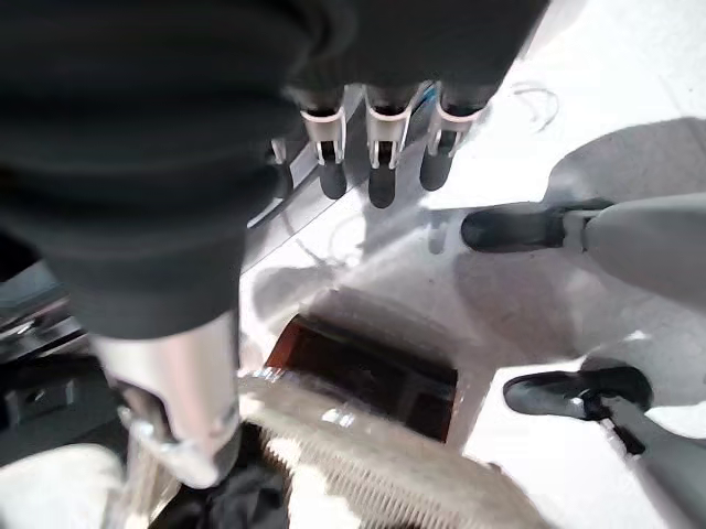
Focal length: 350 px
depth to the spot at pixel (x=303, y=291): 664 millimeters
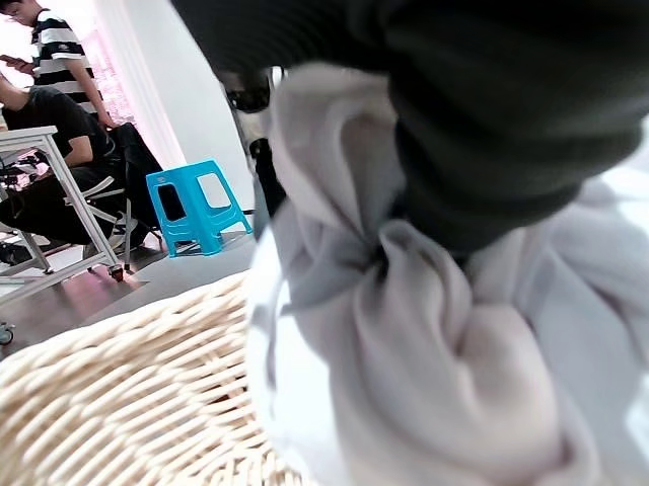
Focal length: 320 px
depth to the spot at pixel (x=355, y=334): 78 millimeters
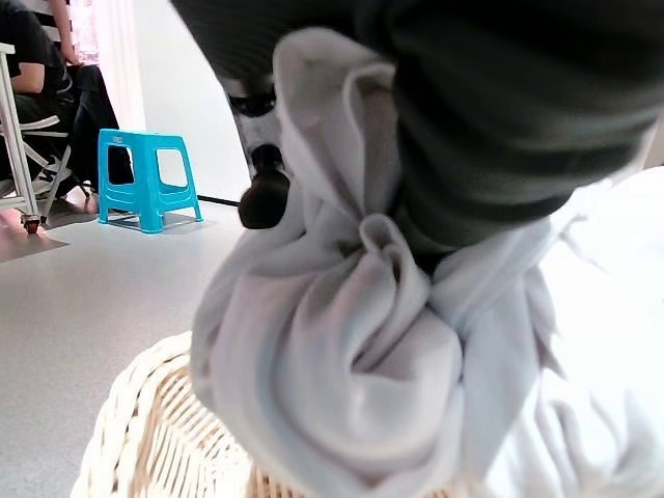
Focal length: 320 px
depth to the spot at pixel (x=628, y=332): 97 millimeters
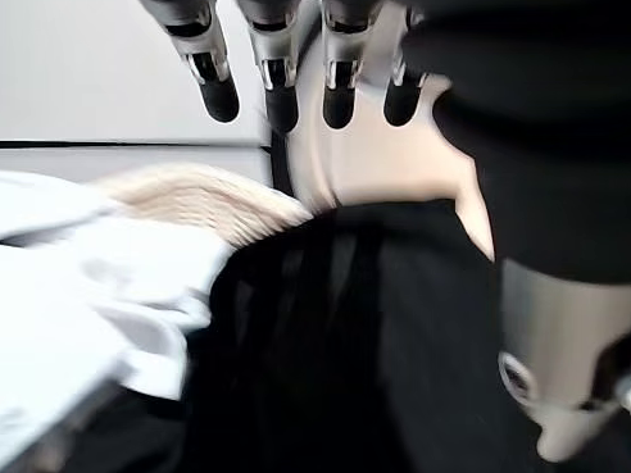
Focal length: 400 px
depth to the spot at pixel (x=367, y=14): 103 millimeters
